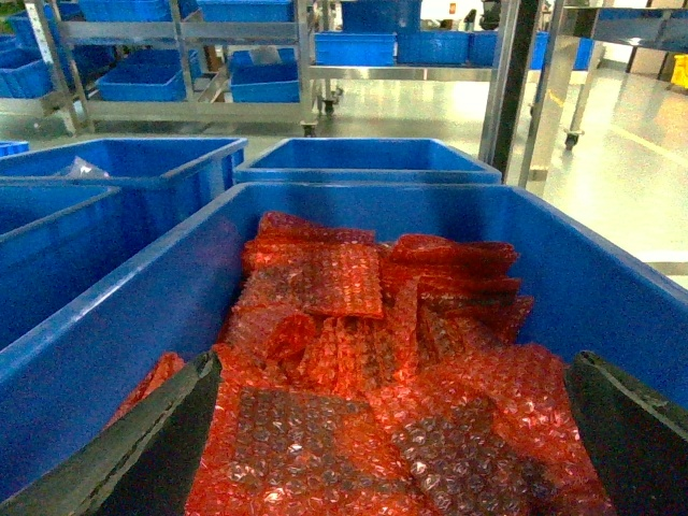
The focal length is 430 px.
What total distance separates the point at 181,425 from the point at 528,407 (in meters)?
0.227

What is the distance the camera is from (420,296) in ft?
1.423

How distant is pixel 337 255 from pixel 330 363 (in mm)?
167

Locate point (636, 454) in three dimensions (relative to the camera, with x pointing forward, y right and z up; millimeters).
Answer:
(80, 53, -35)

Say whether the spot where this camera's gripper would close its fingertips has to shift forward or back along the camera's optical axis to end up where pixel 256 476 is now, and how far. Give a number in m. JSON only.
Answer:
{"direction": "forward", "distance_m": 0.107}

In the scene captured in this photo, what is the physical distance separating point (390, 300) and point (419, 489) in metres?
0.212

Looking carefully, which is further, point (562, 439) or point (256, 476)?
point (562, 439)

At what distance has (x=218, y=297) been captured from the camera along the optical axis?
413 millimetres

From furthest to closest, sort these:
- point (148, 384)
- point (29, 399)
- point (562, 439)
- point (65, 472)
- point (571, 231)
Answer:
point (571, 231) → point (148, 384) → point (562, 439) → point (29, 399) → point (65, 472)

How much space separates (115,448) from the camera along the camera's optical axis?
0.067 meters

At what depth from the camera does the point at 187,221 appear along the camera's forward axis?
379 mm

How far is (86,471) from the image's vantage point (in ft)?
0.207

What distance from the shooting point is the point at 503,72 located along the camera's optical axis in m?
0.738

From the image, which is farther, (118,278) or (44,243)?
(44,243)

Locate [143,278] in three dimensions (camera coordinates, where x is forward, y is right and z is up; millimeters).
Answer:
(281, -137, -8)

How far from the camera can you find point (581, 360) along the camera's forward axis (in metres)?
0.097

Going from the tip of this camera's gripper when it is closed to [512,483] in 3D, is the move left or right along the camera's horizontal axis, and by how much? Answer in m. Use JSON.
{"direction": "right", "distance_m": 0.071}

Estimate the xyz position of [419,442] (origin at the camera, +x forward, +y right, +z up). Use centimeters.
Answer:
(23.8, 3.7, -9.8)

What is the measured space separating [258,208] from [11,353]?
365 mm

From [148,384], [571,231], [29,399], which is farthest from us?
[571,231]

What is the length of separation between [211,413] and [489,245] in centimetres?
42.0

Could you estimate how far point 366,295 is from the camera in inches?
15.89

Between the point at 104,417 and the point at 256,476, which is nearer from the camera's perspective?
the point at 256,476

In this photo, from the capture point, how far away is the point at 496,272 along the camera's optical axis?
464 millimetres

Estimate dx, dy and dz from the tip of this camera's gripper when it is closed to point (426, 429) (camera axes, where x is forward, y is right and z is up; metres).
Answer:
(0.145, 0.033, -0.071)

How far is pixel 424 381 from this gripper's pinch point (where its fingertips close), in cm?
19.8

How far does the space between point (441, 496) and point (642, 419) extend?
15.5cm
